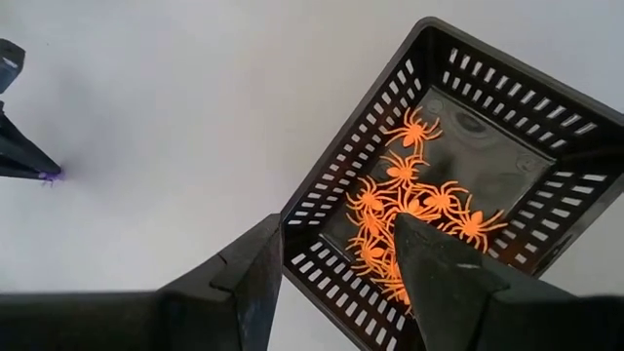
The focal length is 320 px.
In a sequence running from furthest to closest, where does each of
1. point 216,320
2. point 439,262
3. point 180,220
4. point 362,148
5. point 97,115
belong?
point 97,115, point 180,220, point 362,148, point 439,262, point 216,320

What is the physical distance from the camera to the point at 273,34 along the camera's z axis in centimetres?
25.1

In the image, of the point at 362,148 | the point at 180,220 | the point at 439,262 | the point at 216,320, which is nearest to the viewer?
the point at 216,320

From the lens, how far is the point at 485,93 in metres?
0.172

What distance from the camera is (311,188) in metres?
0.178

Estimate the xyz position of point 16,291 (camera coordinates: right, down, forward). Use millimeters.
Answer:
(-337, 131, 359)

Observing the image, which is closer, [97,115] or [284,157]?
[284,157]

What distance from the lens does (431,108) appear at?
0.200 metres

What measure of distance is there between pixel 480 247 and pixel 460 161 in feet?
0.169

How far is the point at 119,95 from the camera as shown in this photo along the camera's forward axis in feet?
1.031

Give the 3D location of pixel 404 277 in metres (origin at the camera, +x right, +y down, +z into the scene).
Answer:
(0.029, 0.031, 0.097)

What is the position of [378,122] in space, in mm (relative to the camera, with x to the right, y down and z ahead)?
(40, -32, 187)

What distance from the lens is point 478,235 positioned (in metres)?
0.182

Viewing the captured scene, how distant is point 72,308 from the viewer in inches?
1.34

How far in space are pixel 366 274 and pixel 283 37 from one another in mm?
187

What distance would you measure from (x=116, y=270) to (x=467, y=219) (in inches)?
12.33

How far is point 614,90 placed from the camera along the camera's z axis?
0.547ft

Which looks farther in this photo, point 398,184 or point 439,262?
point 398,184

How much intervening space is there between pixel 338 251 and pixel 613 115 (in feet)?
0.503

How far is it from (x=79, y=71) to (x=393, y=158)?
34.6cm

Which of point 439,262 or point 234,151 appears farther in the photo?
point 234,151

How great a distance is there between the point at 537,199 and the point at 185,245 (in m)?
0.259

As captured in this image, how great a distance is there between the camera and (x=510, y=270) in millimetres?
65
